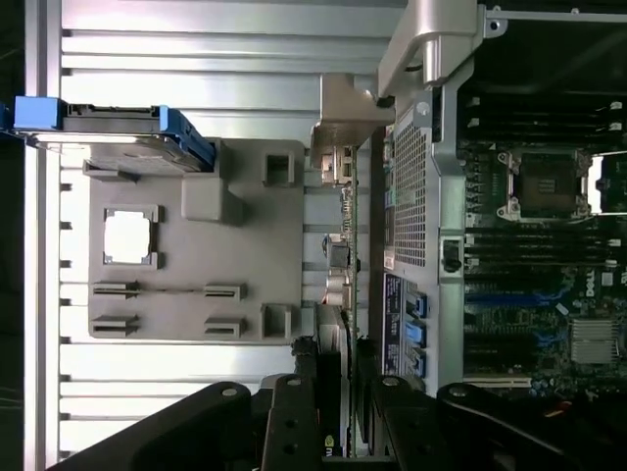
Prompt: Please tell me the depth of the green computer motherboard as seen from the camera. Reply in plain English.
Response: The green computer motherboard sits about 0.386 meters away.

